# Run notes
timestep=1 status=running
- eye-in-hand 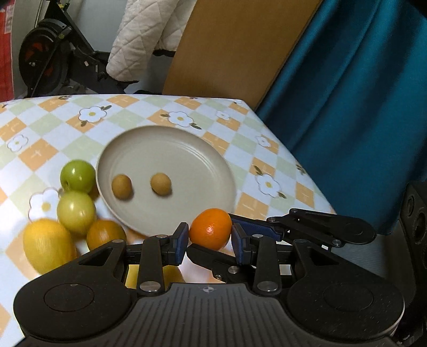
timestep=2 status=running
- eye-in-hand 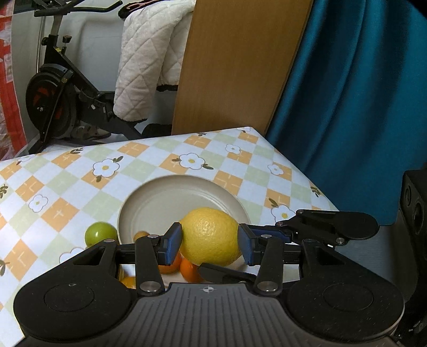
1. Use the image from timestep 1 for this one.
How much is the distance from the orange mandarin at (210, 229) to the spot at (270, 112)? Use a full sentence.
Measured point to point, the orange mandarin at (210, 229) and the spot at (270, 112) are 57.5 centimetres apart.
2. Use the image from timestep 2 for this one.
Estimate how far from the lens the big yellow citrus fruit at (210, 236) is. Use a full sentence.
Relative to the camera, the big yellow citrus fruit at (210, 236) sits at a depth of 15.0 centimetres.
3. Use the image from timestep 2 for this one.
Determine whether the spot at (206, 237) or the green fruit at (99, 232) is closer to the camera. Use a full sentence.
Checking the spot at (206, 237) against the green fruit at (99, 232), the one with less depth is the spot at (206, 237).
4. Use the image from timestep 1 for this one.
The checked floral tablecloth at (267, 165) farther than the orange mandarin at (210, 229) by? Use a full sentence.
The difference in camera distance, the checked floral tablecloth at (267, 165) minus the orange mandarin at (210, 229), is 25.7 centimetres.
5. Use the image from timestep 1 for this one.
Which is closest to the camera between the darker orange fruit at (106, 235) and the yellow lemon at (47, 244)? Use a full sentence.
In the depth comparison of the darker orange fruit at (106, 235) and the yellow lemon at (47, 244), the closer one is the yellow lemon.
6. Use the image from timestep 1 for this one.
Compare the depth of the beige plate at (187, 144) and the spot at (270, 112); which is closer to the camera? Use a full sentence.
Comparing how far the beige plate at (187, 144) and the spot at (270, 112) are from the camera, the nearer is the beige plate at (187, 144).
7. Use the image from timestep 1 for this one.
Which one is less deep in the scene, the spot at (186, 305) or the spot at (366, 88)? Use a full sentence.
When the spot at (186, 305) and the spot at (366, 88) are compared by distance to the camera, the closer is the spot at (186, 305).
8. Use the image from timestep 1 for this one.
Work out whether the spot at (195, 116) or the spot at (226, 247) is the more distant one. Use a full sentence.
For the spot at (195, 116) versus the spot at (226, 247), the deeper object is the spot at (195, 116).
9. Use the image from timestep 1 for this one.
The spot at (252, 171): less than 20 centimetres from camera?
No.
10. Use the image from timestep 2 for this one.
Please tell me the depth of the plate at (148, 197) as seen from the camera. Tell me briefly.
The plate at (148, 197) is at a depth of 31.5 centimetres.
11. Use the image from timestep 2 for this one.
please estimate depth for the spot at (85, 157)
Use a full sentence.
The camera sees the spot at (85, 157) at a depth of 36.9 centimetres.
